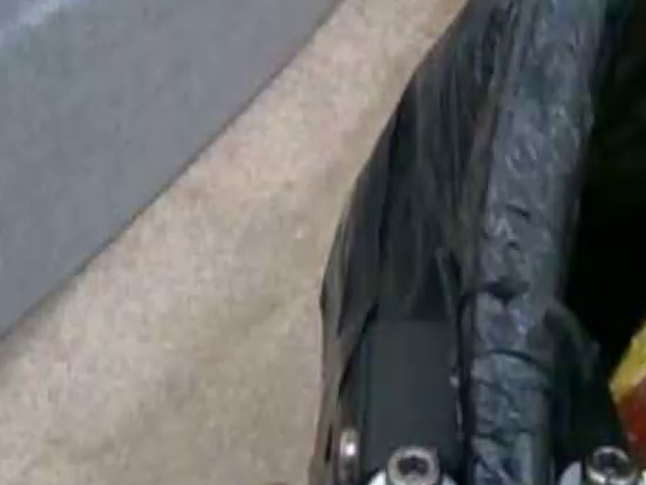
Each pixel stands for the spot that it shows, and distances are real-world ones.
As the crow flies, the spot at (x=118, y=441) to the spot at (x=508, y=440) is 430 mm.
The distance from the spot at (x=296, y=397) to the spot at (x=545, y=366) is 414 mm.
Of the two, the spot at (x=545, y=366) and the spot at (x=118, y=441), the farther is the spot at (x=118, y=441).
